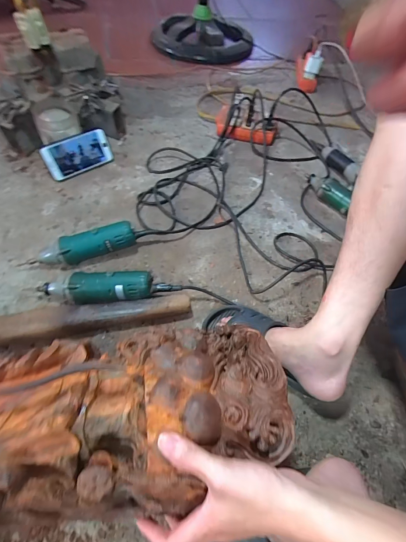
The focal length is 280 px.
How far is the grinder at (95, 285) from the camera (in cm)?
52.5
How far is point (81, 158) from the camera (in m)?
0.690
